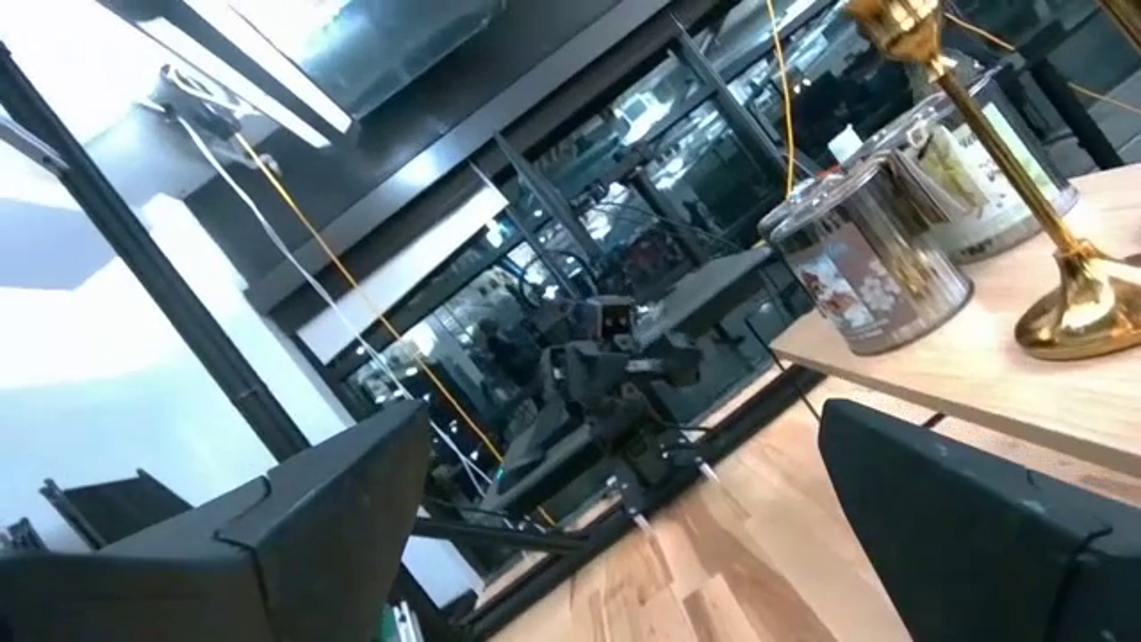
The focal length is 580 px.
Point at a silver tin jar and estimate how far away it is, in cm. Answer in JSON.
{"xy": [885, 284], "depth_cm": 32.1}
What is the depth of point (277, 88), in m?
2.42
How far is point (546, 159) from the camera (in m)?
4.11
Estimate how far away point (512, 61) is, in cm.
391.4
